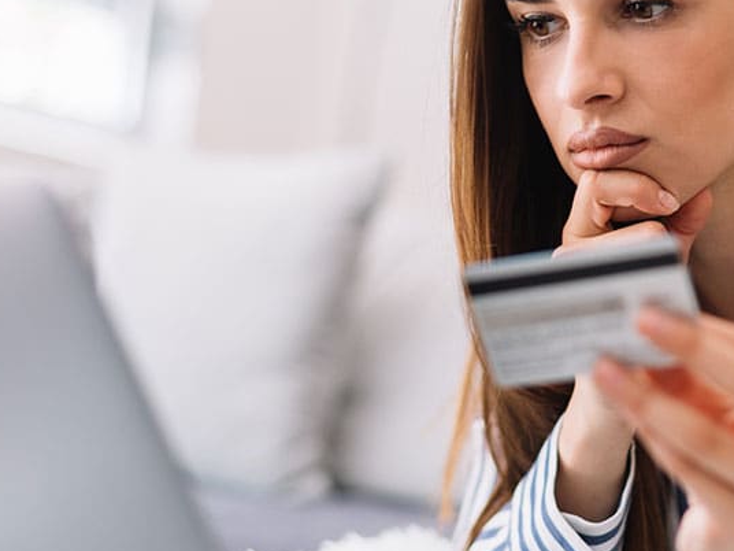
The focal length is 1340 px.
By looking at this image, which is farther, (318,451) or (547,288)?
(318,451)

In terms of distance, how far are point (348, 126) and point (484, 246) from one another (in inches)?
75.6

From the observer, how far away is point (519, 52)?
115 cm

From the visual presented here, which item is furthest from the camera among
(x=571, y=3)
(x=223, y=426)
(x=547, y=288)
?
(x=223, y=426)

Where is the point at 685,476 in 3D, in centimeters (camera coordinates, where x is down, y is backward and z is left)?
(9, -56, -14)

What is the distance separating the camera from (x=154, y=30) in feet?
10.2

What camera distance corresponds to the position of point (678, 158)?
3.13 feet

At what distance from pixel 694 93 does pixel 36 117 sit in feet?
7.46

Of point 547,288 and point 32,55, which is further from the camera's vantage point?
point 32,55

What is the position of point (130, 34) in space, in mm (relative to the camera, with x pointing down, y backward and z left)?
(-557, -3142, 545)

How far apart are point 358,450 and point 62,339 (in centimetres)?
138

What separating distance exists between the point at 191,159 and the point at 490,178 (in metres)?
1.04

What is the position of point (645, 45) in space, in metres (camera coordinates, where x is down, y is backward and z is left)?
(-0.16, -0.94, -0.20)

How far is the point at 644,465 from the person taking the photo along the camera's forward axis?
103cm

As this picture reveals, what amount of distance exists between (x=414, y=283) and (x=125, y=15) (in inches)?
61.0

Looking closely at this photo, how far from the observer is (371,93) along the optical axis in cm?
295

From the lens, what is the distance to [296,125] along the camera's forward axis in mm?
3144

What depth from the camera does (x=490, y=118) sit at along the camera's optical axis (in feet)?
3.80

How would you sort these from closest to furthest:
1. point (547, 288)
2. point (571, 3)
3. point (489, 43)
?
1. point (547, 288)
2. point (571, 3)
3. point (489, 43)

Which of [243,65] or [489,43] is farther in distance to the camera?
[243,65]

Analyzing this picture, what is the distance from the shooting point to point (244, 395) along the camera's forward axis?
1.84 metres

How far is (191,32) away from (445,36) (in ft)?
2.36

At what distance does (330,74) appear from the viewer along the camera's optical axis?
3125 mm
